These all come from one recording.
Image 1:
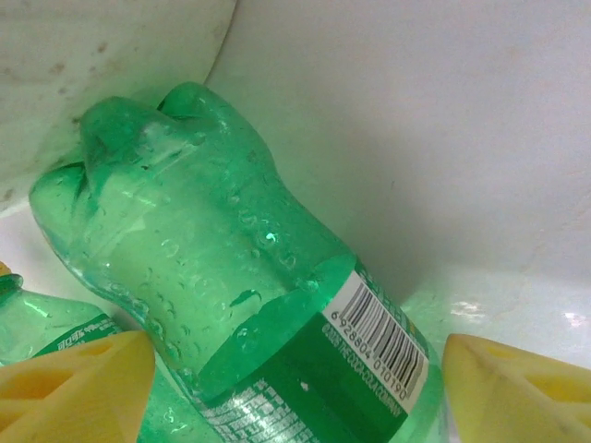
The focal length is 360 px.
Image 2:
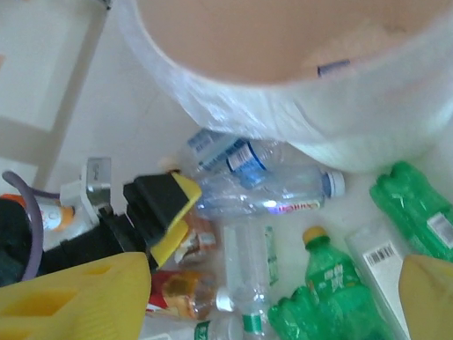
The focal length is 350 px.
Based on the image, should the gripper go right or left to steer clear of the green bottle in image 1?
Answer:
Right
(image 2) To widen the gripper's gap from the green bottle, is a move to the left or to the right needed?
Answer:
Left
